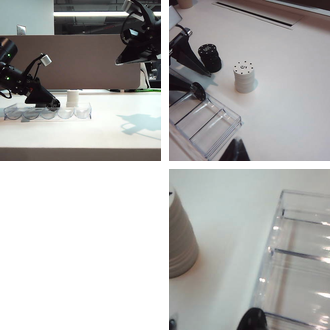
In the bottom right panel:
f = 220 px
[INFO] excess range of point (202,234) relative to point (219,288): 2.4 centimeters.
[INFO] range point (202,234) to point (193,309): 5.7 centimeters.
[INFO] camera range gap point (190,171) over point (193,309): 7.1 centimeters.
